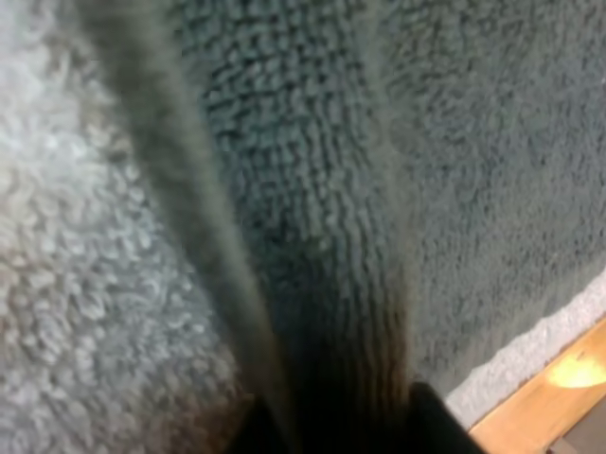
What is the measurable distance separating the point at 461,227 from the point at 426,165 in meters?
0.02

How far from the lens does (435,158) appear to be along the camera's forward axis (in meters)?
0.11

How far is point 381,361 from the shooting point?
4.16 inches

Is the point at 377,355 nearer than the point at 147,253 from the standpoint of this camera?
No

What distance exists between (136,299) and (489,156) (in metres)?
0.07

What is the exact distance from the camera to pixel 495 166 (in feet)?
0.38

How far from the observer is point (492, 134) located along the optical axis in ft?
0.36

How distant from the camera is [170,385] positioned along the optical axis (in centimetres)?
8.7

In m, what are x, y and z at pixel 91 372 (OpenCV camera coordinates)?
(-0.031, 0.019, 0.081)

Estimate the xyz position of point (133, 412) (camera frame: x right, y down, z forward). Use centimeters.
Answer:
(-2.6, 2.6, 8.5)

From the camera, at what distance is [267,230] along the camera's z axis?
0.292 ft

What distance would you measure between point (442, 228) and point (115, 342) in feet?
0.21

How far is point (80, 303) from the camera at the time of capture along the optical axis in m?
0.08

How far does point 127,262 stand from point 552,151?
0.09 meters

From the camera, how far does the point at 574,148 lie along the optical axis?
0.13 metres

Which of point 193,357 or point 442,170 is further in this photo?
point 442,170

